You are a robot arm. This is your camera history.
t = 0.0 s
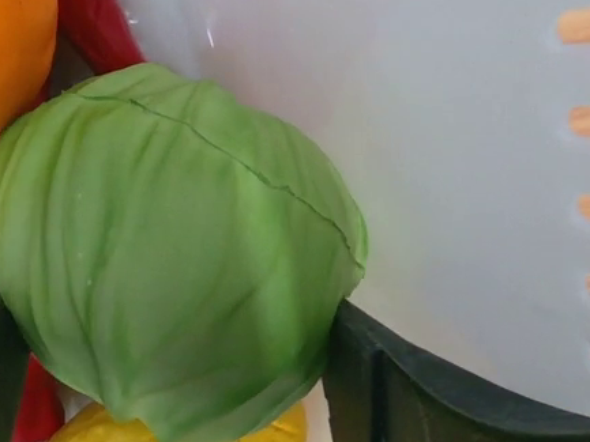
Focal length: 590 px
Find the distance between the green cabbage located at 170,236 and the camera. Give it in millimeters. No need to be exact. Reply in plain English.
102 mm or so.

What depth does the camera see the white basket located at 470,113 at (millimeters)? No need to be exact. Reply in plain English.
215 mm, roughly.

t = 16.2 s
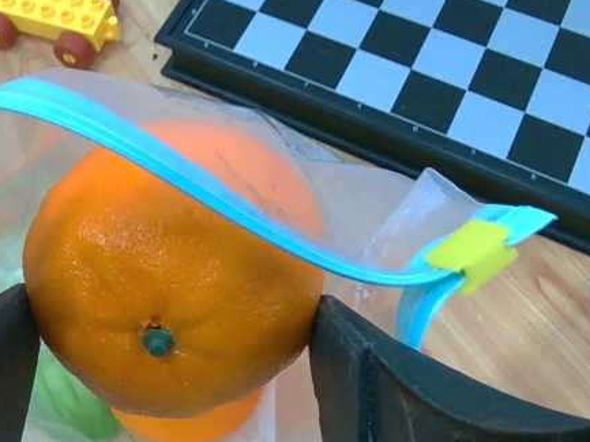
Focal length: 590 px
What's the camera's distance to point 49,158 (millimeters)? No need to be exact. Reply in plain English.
Approximately 377 mm.

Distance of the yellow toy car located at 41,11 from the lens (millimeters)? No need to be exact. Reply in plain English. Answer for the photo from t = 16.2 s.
Around 388 mm.

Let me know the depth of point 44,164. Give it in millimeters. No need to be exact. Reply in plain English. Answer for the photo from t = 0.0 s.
105 mm from the camera.

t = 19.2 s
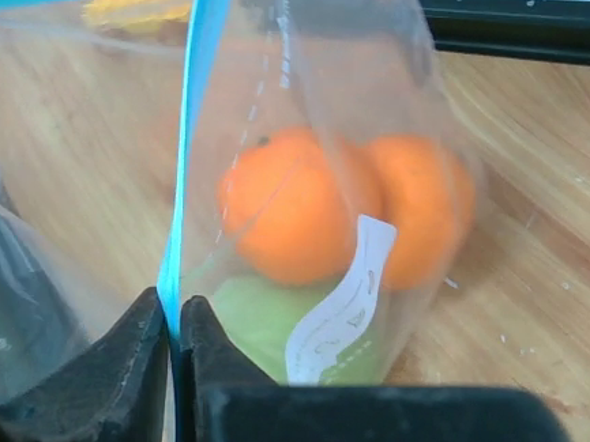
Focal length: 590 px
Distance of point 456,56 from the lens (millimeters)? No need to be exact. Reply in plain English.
It's about 372 mm away.

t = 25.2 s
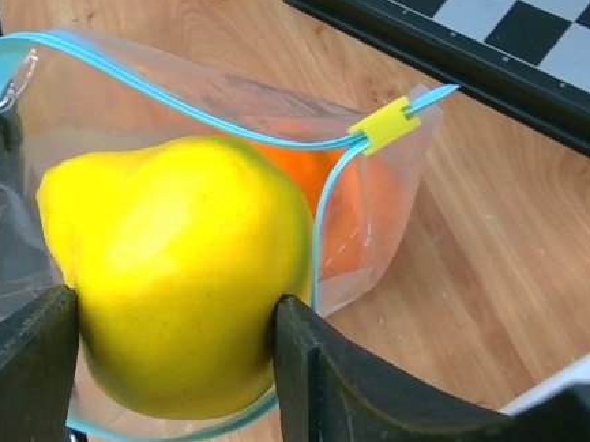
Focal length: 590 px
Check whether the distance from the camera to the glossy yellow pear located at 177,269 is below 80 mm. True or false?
False.

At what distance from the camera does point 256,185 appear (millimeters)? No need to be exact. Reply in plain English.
Depth: 137 mm.

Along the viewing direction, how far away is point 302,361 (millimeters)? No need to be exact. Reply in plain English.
Maybe 105 mm.

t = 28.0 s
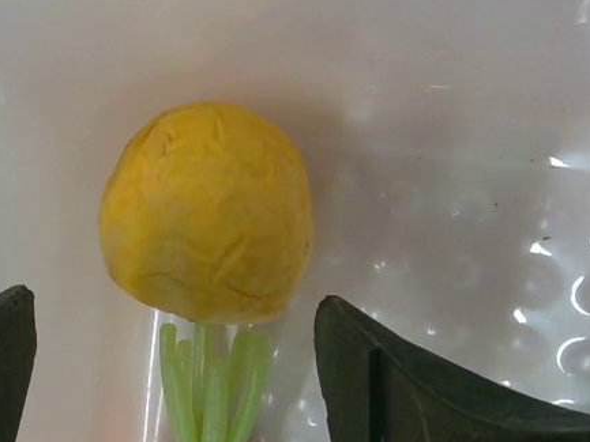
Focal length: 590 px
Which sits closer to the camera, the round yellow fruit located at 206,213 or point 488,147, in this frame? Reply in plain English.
the round yellow fruit located at 206,213

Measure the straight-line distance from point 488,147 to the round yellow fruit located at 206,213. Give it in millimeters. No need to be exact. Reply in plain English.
Roughly 80 mm.

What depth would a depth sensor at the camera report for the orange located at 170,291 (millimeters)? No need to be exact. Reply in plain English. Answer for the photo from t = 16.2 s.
The depth is 115 mm.

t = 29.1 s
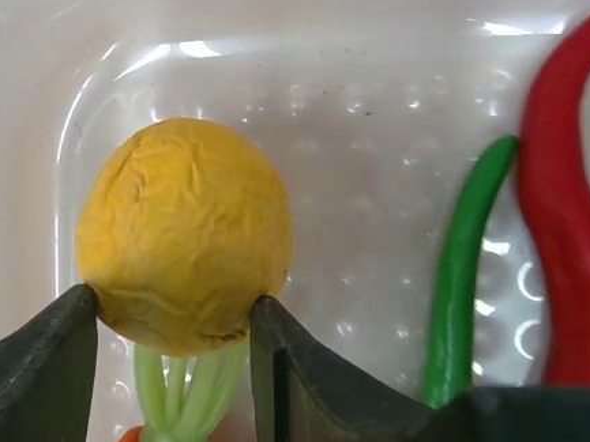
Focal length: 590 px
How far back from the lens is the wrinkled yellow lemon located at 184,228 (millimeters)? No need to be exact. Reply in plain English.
Roughly 129 mm from the viewpoint.

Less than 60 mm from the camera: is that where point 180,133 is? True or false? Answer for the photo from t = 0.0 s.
False.

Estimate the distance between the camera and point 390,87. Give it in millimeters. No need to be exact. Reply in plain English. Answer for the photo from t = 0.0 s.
The depth is 204 mm.

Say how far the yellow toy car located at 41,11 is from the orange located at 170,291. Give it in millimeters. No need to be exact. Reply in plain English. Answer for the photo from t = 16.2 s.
352 mm or so.

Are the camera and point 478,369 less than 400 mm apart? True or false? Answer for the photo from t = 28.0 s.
True.

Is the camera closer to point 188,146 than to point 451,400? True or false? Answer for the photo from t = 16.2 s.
False.

